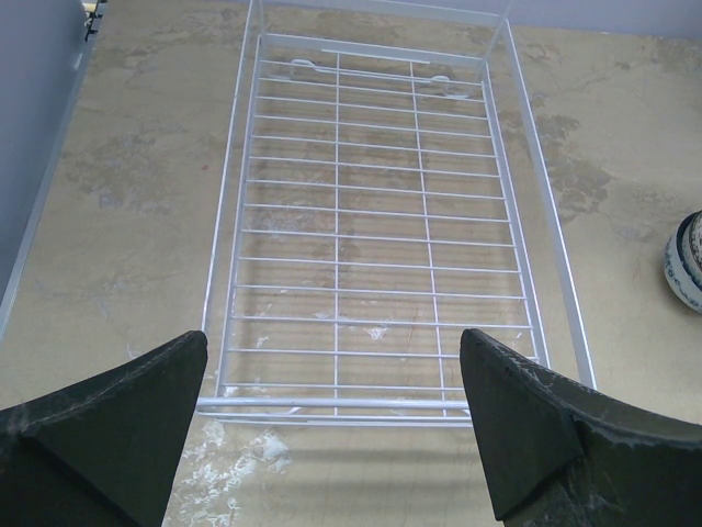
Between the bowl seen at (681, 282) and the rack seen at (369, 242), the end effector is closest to the rack.
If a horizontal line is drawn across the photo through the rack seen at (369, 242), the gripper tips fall below it.
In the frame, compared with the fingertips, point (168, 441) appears lower.
